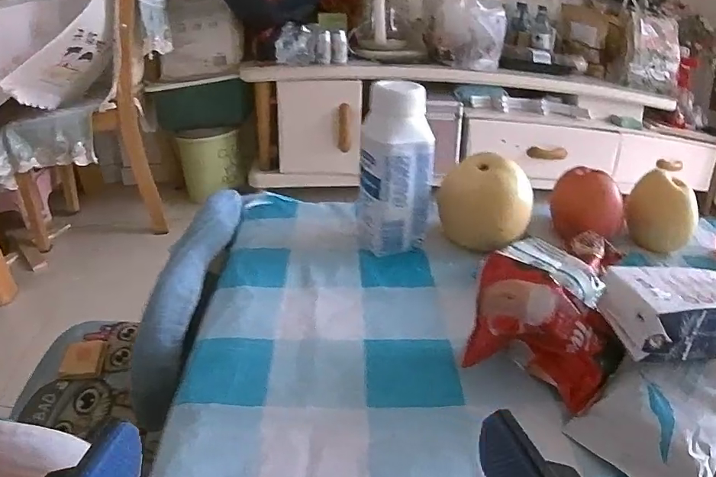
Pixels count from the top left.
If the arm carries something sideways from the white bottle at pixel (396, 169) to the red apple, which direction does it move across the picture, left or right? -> right
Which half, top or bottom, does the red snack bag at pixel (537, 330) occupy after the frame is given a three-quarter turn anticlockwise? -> bottom
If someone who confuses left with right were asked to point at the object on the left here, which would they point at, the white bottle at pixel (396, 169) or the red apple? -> the red apple
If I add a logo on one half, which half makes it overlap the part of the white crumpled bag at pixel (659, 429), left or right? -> right
